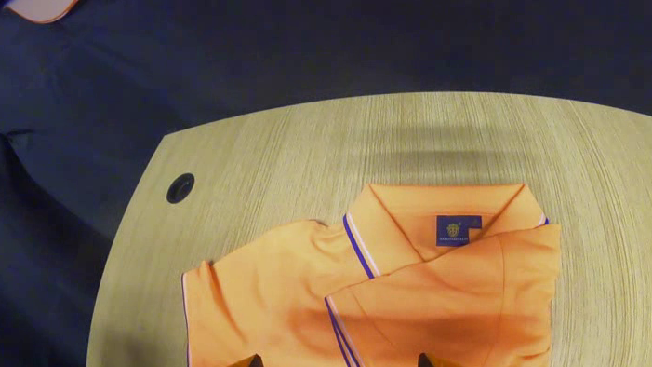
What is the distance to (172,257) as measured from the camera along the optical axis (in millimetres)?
316

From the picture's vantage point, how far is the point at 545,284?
0.540 ft

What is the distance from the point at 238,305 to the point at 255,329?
3.3cm

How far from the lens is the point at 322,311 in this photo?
0.219 meters

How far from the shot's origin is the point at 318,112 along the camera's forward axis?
1.273 feet

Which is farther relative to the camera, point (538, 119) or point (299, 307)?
point (538, 119)

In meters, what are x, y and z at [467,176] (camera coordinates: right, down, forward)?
(0.133, -0.012, 0.263)

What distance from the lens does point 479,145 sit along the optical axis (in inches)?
10.99

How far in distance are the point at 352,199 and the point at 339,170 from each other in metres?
0.045

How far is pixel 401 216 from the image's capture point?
0.836ft

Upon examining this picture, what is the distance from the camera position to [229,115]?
460 millimetres

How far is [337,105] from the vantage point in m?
0.386

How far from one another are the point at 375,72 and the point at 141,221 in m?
0.392

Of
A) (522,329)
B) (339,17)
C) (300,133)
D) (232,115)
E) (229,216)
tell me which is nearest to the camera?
(522,329)

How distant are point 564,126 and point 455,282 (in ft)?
0.822

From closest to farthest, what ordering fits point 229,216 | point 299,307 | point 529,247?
point 529,247, point 299,307, point 229,216

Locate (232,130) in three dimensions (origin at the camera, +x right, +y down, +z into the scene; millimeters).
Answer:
(-138, -93, 428)

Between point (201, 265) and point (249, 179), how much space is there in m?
0.127

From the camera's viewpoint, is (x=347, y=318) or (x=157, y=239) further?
(x=157, y=239)

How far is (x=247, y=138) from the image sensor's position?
402 mm

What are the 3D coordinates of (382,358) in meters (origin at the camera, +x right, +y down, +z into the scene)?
(0.040, 0.136, 0.173)

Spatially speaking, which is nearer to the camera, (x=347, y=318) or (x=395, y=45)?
(x=347, y=318)

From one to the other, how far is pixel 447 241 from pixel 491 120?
175 millimetres
